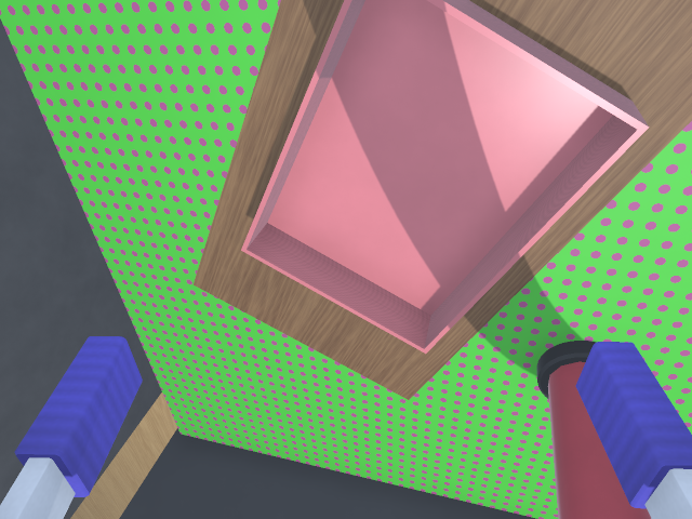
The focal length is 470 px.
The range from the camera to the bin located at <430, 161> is 42.0 centimetres.
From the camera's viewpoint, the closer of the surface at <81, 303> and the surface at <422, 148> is the surface at <422, 148>.
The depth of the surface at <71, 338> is 72.0 centimetres.
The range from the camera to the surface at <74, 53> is 46.0 centimetres.
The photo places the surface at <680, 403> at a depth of 50.4 centimetres.
